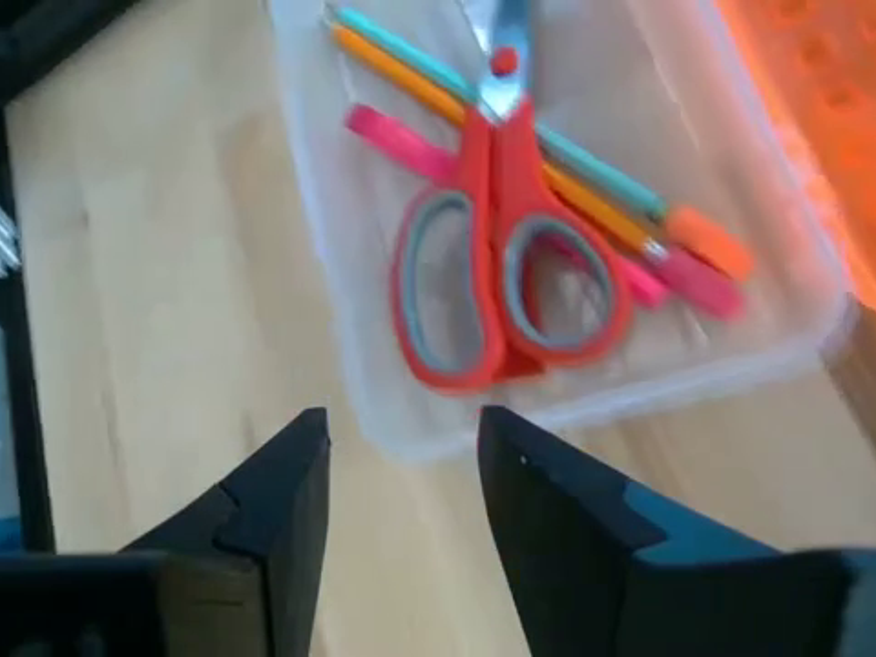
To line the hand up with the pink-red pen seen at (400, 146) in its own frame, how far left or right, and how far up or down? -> Right: 0.7 centimeters and up: 4.2 centimeters.
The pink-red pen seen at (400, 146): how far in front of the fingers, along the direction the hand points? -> 13.8 centimeters.
